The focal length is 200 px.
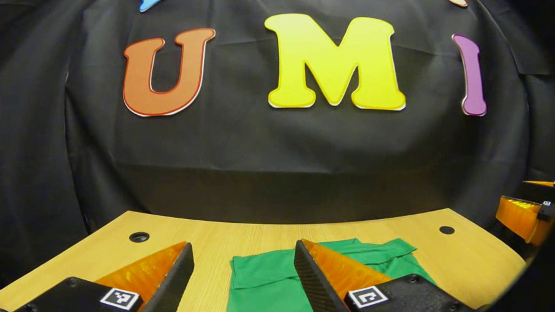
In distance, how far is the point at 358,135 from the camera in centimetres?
43.4

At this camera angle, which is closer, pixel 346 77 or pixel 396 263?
pixel 396 263

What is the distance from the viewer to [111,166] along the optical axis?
0.437 metres

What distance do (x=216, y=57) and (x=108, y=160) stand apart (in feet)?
1.508

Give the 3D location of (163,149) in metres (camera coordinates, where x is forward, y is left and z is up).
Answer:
(0.447, 0.286, 0.021)

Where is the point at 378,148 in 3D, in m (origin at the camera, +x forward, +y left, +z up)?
(0.443, -0.245, 0.023)

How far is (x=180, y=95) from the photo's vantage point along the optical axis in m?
0.446

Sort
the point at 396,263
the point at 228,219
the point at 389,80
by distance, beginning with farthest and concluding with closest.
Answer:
the point at 228,219, the point at 389,80, the point at 396,263

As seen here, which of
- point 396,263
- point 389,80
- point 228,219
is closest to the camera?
point 396,263

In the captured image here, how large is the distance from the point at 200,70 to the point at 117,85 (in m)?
0.276

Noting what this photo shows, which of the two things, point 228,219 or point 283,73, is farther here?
point 228,219

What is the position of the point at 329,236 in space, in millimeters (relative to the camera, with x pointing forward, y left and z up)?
(450, -135, -225)

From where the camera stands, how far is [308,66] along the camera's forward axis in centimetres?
42.8

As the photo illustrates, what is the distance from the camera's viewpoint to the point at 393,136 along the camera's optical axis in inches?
17.37

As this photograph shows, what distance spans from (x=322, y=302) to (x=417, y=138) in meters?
0.527

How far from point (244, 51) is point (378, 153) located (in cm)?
43.8

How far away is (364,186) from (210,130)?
42.4cm

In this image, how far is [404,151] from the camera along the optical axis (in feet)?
1.490

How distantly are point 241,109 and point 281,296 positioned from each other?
438 mm

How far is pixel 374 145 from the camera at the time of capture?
441 mm

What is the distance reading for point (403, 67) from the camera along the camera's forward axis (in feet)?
1.287

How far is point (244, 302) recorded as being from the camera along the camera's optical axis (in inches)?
9.12
